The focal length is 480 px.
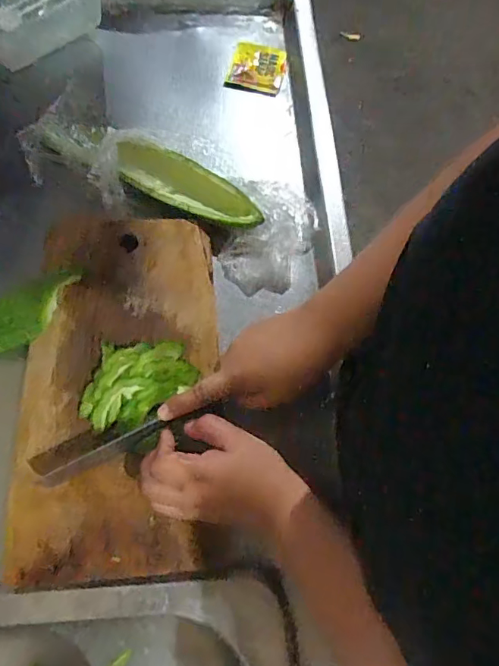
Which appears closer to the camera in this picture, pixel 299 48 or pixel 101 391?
pixel 101 391

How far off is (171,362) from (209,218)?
165 millimetres

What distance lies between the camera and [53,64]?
583mm

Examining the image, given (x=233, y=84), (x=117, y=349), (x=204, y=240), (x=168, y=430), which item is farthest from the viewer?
(x=233, y=84)

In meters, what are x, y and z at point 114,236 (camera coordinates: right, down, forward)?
(-0.143, -0.102, 0.496)

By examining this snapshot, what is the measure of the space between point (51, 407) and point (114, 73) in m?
0.436

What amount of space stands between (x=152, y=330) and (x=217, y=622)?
25.8 cm

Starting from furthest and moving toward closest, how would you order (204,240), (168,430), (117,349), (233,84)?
(233,84), (204,240), (117,349), (168,430)

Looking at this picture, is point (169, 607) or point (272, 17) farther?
point (272, 17)

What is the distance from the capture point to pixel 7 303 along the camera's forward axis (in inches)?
18.51

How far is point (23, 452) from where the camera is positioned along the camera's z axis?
0.421 m

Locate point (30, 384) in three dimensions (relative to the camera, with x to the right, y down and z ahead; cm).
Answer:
(-20.4, 4.7, 44.4)

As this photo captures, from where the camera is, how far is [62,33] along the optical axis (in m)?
0.585

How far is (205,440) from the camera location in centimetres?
39.1

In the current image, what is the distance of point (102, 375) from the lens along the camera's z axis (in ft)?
1.433

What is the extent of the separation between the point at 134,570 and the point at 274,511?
0.425ft

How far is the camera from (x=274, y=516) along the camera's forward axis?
1.238 feet

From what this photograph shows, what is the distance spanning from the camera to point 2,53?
558mm

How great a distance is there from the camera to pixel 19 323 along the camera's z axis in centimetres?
46.0

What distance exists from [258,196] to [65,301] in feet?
0.750

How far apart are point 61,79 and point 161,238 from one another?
0.917 ft

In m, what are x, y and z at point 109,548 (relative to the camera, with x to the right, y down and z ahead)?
(-0.116, 0.177, 0.405)

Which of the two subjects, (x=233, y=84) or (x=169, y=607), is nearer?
(x=169, y=607)
